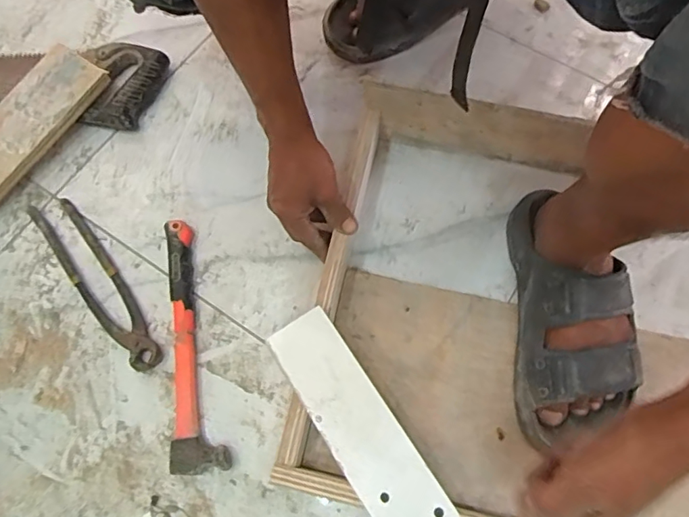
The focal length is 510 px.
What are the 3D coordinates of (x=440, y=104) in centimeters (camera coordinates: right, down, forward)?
(10.0, -16.1, 53.0)

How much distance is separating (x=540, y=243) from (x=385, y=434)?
9.32 inches

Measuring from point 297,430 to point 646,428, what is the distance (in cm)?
27.3

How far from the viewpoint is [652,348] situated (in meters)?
0.52

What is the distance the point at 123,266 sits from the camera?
1.843 ft

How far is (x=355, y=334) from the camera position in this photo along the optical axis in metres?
0.52

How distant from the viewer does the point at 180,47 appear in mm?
664

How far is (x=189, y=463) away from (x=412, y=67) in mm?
516

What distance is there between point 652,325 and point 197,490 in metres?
0.49

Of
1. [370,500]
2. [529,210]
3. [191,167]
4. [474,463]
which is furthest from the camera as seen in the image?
[191,167]

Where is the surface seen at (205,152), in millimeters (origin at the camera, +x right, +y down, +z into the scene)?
(-168, -128, 613)

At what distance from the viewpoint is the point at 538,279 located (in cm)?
49.4

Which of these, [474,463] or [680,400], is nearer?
[680,400]

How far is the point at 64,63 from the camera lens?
604 millimetres

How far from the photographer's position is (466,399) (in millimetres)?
497

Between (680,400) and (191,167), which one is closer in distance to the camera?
(680,400)

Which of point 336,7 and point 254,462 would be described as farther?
point 336,7

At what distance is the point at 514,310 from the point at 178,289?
13.83 inches

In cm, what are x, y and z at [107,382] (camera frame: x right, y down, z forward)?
(-24.1, 12.6, 51.7)

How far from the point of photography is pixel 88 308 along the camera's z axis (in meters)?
0.55

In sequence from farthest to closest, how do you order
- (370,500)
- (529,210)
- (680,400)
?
1. (529,210)
2. (370,500)
3. (680,400)

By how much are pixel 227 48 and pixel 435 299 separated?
1.024 feet

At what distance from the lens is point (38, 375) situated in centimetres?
52.1
